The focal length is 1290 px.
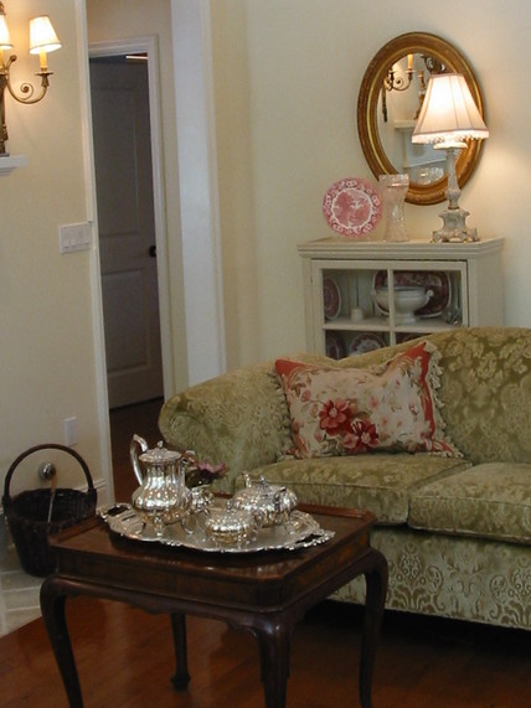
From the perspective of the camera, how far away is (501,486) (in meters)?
3.71

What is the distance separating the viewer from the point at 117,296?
7.12m

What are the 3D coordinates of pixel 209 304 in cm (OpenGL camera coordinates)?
(-26, 23, -587)

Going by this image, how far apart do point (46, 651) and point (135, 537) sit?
40.0 inches

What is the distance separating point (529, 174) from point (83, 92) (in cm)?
185

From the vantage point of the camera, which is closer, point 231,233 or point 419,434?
point 419,434

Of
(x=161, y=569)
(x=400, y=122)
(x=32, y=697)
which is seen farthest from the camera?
(x=400, y=122)

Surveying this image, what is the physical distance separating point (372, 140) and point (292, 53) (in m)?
0.58

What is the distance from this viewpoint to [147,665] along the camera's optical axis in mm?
3828

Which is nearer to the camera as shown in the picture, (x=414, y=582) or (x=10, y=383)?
(x=414, y=582)

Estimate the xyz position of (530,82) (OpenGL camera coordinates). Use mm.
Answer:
(1088, 1115, -5236)

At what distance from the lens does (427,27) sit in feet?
17.8

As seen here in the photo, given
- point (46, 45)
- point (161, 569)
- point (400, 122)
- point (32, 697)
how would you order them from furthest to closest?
point (400, 122)
point (46, 45)
point (32, 697)
point (161, 569)

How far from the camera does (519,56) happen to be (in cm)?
524

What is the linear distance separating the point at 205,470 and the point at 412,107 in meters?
2.61

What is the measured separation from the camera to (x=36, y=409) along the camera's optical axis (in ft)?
16.3

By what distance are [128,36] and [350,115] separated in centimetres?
122

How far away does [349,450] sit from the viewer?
4133 mm

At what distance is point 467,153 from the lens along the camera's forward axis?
212 inches

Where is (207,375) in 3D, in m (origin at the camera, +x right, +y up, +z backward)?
(-0.26, -0.10, -5.90)

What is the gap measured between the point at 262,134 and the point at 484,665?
300cm

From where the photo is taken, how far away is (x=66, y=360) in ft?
16.7

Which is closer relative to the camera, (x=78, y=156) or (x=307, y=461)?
(x=307, y=461)
